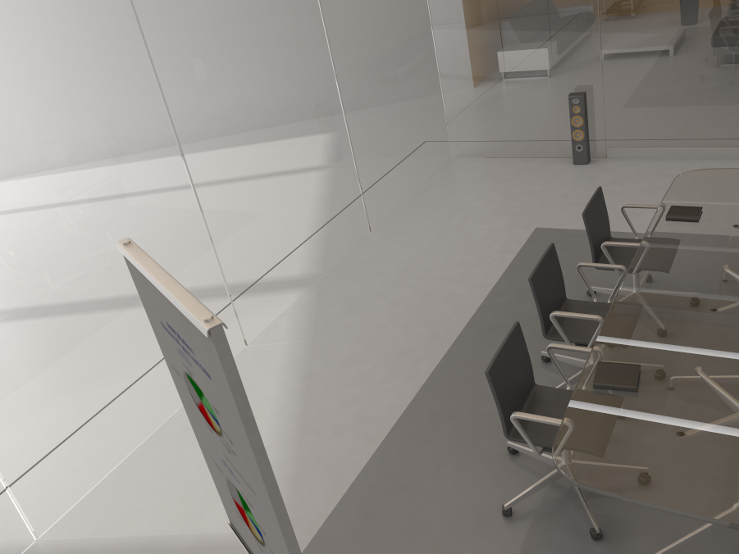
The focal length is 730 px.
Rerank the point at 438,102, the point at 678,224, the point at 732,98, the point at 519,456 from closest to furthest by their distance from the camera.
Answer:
the point at 519,456
the point at 678,224
the point at 732,98
the point at 438,102

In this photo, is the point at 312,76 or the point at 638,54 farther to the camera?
the point at 638,54

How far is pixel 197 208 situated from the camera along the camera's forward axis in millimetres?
4881

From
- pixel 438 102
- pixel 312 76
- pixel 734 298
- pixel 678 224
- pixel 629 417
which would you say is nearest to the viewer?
pixel 629 417

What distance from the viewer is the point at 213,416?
184 cm

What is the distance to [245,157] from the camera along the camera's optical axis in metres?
5.24

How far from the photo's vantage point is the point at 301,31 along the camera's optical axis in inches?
222

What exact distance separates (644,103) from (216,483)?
5842 millimetres

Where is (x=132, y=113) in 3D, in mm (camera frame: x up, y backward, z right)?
(978, -4364, -1415)

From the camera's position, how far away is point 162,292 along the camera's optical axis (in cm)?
167

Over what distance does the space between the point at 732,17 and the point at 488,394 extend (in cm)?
408

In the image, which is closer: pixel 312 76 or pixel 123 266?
pixel 123 266

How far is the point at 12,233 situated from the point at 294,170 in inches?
93.9

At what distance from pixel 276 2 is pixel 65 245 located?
2483 mm

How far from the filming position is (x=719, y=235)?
13.2ft

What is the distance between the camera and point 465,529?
139 inches

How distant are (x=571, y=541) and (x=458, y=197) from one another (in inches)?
166

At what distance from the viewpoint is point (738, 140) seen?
6489 millimetres

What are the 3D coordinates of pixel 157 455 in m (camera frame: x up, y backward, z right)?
(-1.09, -4.53, -1.30)

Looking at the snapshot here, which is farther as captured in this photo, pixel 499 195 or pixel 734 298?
pixel 499 195

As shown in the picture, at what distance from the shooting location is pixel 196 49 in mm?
4749

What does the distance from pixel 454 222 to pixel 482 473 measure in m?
3.17

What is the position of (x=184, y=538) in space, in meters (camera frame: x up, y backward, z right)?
(-1.37, -3.87, -0.97)
